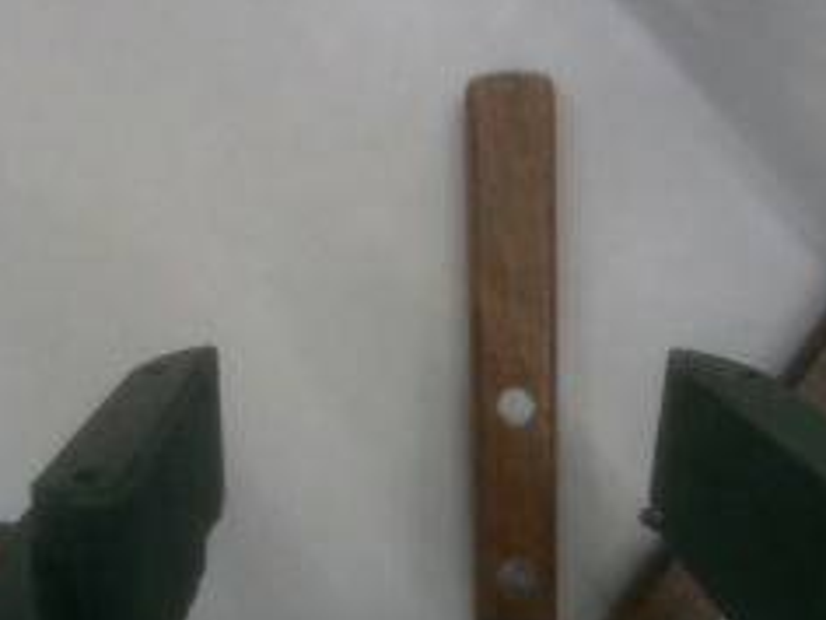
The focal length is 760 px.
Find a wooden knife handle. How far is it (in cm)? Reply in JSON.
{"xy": [512, 96], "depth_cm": 13.7}
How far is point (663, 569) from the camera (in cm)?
12.3
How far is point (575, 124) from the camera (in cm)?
14.5
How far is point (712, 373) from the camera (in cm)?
8.9
